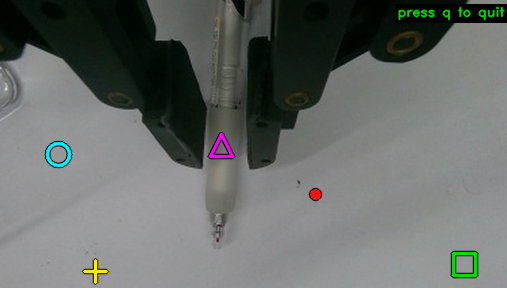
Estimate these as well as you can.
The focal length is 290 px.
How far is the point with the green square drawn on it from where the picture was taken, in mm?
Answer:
about 119 mm
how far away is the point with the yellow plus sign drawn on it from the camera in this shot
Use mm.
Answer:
about 120 mm
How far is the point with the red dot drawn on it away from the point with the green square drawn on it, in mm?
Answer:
about 67 mm
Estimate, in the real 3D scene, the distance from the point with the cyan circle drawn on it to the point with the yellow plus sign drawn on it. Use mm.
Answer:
about 51 mm
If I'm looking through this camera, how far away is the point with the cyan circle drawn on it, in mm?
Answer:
about 115 mm
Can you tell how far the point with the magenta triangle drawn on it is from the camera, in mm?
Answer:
about 96 mm
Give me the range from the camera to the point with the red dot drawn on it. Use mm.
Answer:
about 115 mm
